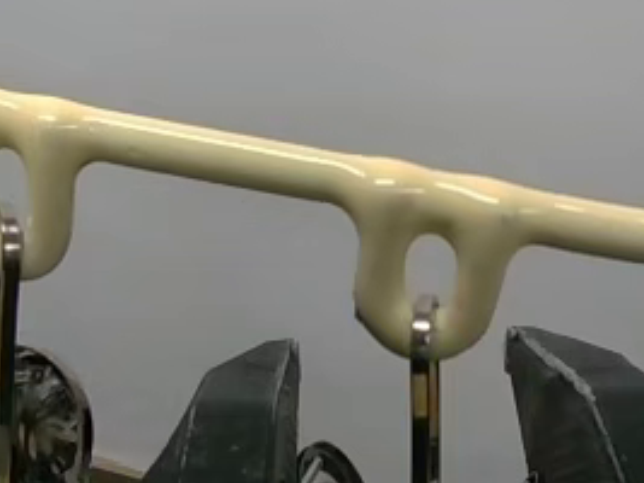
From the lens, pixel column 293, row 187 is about 0.106 m away.
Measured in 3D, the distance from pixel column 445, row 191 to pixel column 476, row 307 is 0.015 m.
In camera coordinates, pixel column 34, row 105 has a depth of 0.110 m.
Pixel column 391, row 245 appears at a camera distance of 0.105 m.
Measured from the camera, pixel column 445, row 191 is 0.103 m away.
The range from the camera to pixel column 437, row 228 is 0.104 m.
